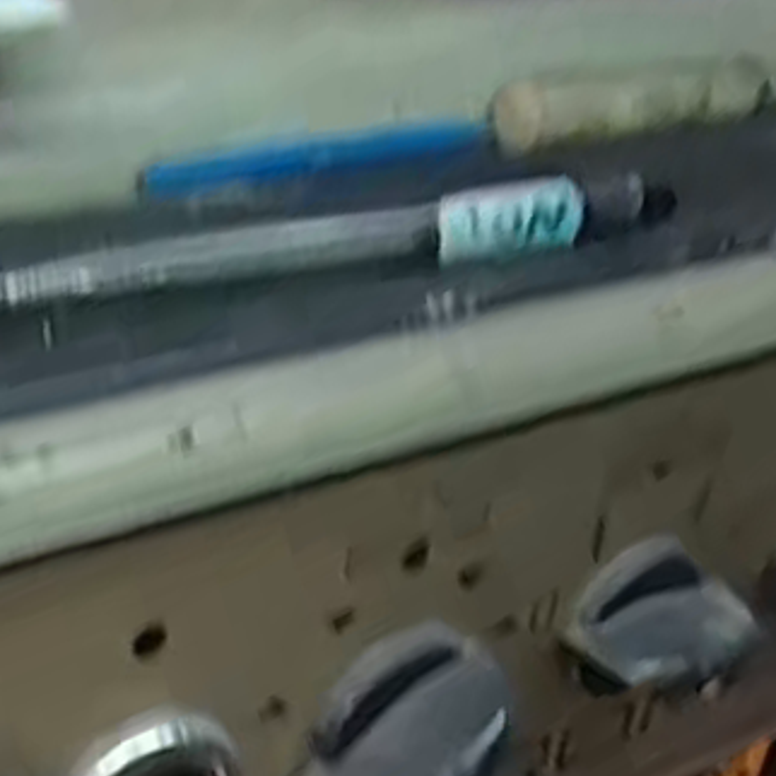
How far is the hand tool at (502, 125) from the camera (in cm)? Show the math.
Edges: (139, 184), (772, 74)
Actual size across the line of sight ≈ 12.8 cm
Size in pixels = sqrt((772 - 139)^2 + (184 - 74)^2) = 642 px
Focal length ≈ 1570 px
Distance from the camera = focal length * actual size / size in pixels = 1570 * 12.8 / 642 = 31.3 cm
